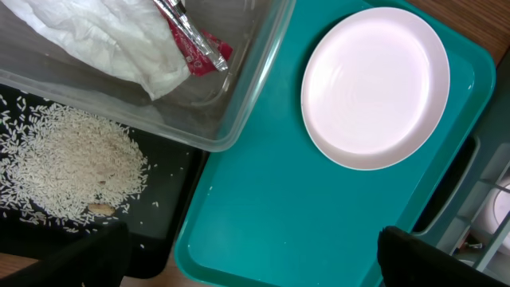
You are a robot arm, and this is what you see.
Is the white napkin at (96,36) on the left or right of the gripper as seen in the photo?
Answer:
Left
how far forward must the claw go to be level with the white napkin at (96,36)
Answer:
Approx. 7.1 inches
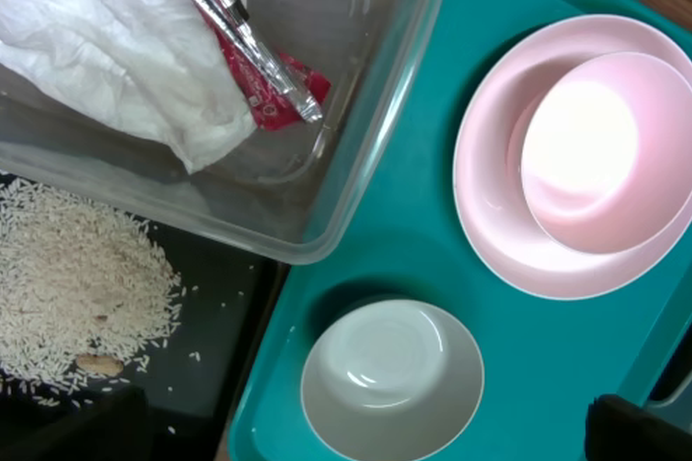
Is the napkin at (104,67) on the left or right of the gripper as seen in the photo?
Answer:
Left
how far forward must the claw go to be level with the napkin at (104,67)
Answer:
Approx. 7.1 inches
